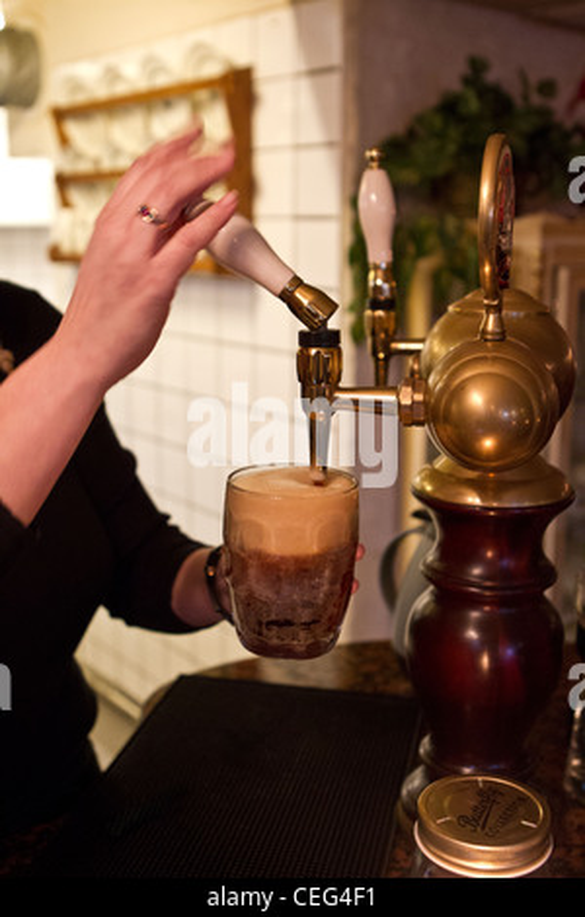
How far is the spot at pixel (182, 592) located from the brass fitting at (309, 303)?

The distance is about 50.6 cm.

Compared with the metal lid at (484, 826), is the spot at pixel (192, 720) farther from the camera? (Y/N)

Y.

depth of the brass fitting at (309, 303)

It's roughly 97.6 cm from the lens.

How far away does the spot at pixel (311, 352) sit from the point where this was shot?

Its depth is about 99.9 cm.

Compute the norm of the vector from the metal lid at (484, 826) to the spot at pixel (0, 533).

36.8 cm or so.

